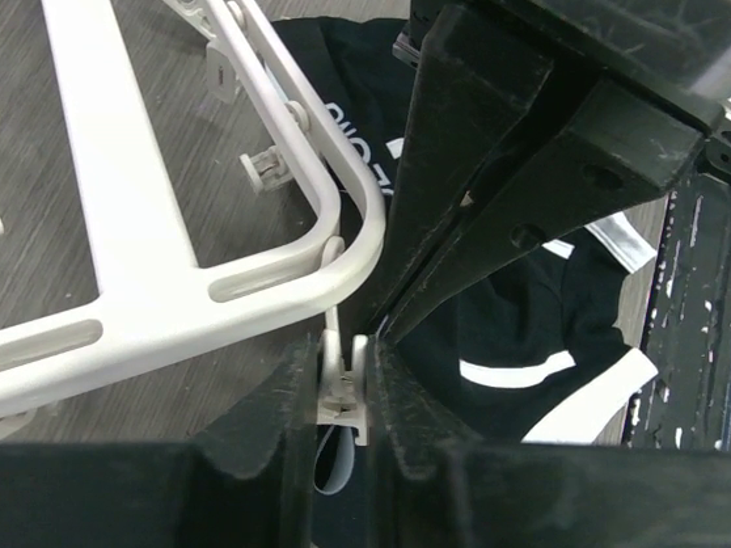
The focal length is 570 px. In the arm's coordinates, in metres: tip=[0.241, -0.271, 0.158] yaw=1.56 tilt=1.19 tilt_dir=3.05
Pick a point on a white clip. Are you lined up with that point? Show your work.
White clip: at (265, 168)
Where the gripper would land, going straight down: (281, 405)
Offset right in the picture ≈ -0.020 m
Offset up in the picture ≈ 0.062 m
Picture right, in the arm's axes = (cos(yaw), sin(yaw)) = (cos(1.56), sin(1.56)) = (0.011, 1.000)
Picture up, in the arm's axes = (-sin(yaw), cos(yaw)) = (-1.000, 0.011)
Move = offset right · picture right + offset up · picture up = -0.020 · (0.011, 1.000) + 0.062 · (-1.000, 0.011) = (-0.062, -0.019) m
Target = tip + move = (0.241, -0.271) + (-0.062, -0.019) = (0.179, -0.290) m
Length of the move = √((-0.062)² + (-0.019)²) = 0.065 m
Lined up (within 0.02 m)? 0.065 ≥ 0.02, so no
